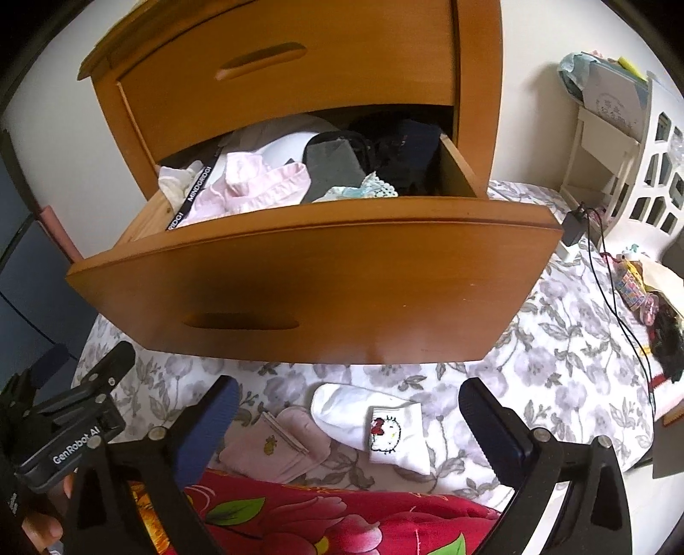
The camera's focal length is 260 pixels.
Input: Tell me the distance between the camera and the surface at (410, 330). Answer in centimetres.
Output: Maybe 16.5 cm.
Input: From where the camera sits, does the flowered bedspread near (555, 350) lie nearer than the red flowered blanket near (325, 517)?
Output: no
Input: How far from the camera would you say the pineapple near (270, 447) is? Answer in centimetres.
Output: It's roughly 28.4 cm from the lens.
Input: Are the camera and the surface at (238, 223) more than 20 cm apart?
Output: no
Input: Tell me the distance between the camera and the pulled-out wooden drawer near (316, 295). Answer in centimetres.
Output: 14.1 cm.
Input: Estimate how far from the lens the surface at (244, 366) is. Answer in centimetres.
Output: I'd estimate 36.4 cm.
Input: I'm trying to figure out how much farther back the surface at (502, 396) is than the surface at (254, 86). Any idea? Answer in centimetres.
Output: Something like 9.5 cm.
